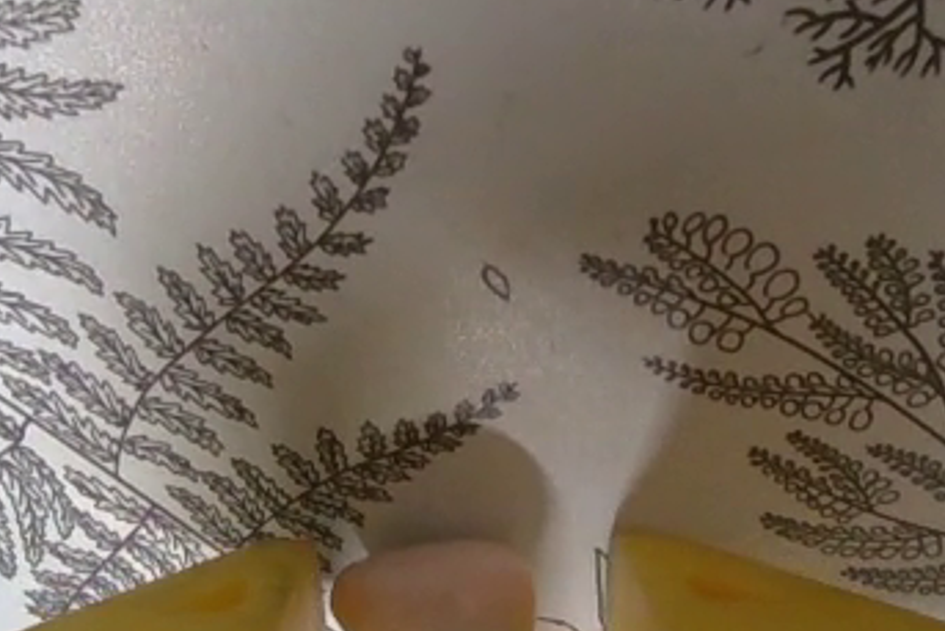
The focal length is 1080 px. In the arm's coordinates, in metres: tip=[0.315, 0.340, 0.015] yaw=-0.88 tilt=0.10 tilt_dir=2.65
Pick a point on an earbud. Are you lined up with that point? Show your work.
Earbud: at (439, 613)
Spot straight below the gripper: (465, 585)
Error right in the image ≈ -0.002 m
Error up in the image ≈ 0.001 m
Image right, in the arm's axes = (cos(yaw), sin(yaw)) = (cos(-0.88), sin(-0.88)) = (0.637, -0.771)
Image up, in the arm's axes = (-sin(yaw), cos(yaw)) = (0.771, 0.637)
Move = error right · image right + error up · image up = -0.002 · (0.637, -0.771) + 0.001 · (0.771, 0.637) = (-0.001, 0.002) m
New position = tip + move = (0.315, 0.340) + (-0.001, 0.002) = (0.314, 0.342) m
Length of the move = √((-0.001)² + 0.002²) = 0.002 m
Lined up (within 0.02 m)? 0.002 < 0.02, so yes
